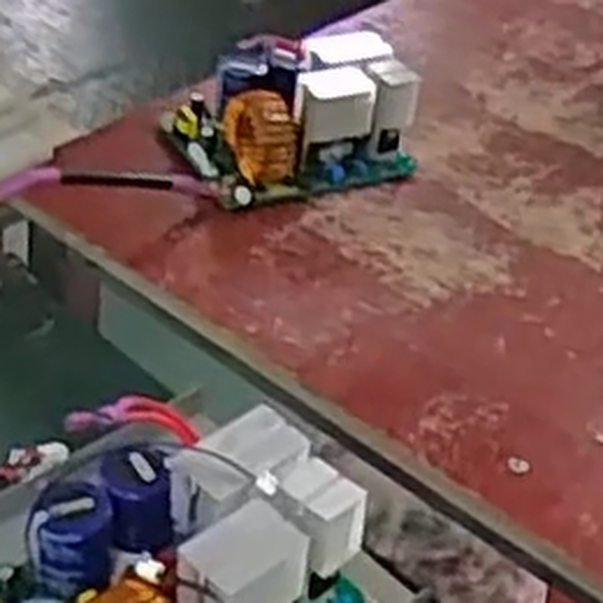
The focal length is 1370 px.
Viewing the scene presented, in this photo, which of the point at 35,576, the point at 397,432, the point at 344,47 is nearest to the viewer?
the point at 35,576

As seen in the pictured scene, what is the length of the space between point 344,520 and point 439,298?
0.288 metres

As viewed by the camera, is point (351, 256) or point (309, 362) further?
point (351, 256)

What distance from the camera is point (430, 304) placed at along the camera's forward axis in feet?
2.771

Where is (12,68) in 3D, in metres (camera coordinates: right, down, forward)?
(-0.528, -0.428, 2.537)

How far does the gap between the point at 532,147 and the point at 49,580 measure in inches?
21.03

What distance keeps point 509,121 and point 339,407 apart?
34.4 centimetres

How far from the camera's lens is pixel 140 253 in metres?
0.849

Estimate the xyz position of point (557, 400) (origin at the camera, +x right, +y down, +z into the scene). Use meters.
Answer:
(0.148, 0.057, 0.784)

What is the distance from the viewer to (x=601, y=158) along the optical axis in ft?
3.288

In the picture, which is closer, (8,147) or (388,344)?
(388,344)

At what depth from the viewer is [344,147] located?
36.65 inches

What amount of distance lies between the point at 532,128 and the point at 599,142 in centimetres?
5.2

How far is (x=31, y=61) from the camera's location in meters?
2.554

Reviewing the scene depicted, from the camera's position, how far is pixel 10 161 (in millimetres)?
903

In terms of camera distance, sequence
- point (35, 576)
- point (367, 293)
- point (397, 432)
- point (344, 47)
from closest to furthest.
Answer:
point (35, 576) → point (397, 432) → point (367, 293) → point (344, 47)

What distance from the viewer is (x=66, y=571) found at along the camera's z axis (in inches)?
23.88

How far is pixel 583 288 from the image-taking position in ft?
2.865

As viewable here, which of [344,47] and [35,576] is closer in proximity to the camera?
[35,576]

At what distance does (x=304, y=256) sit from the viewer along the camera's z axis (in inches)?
34.30

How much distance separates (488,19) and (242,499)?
0.674 meters

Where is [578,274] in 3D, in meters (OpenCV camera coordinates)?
(0.180, -0.017, 0.880)

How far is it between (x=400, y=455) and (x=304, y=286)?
145mm
